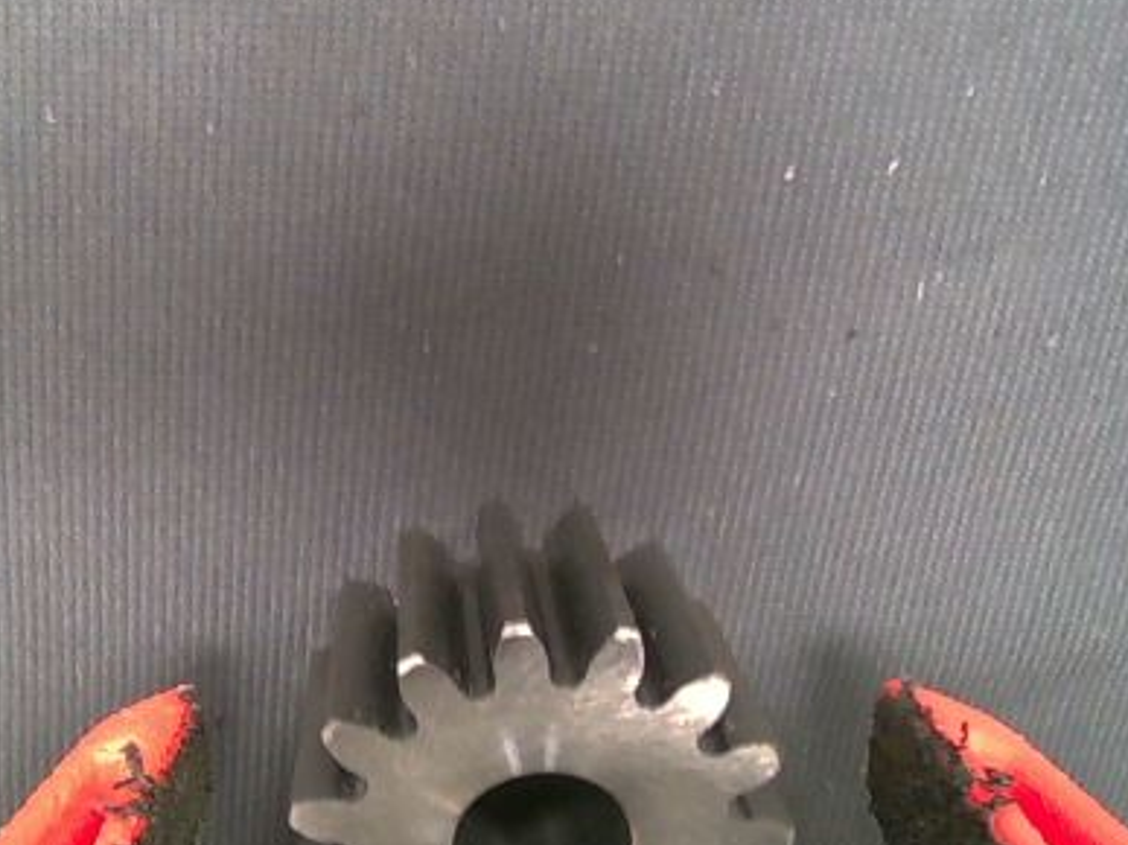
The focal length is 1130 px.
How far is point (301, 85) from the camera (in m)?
0.094
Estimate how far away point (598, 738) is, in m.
0.094
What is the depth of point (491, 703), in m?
0.093
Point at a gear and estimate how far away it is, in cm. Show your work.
Position in the image: (540, 759)
Opposite edges: (295, 772), (773, 772)
Size in pixels = 773 - 295 = 478 px
True size: about 4.2 cm
Distance from the camera = focal length * true size / size in pixels = 1130 * 4.2 / 478 = 9.9 cm
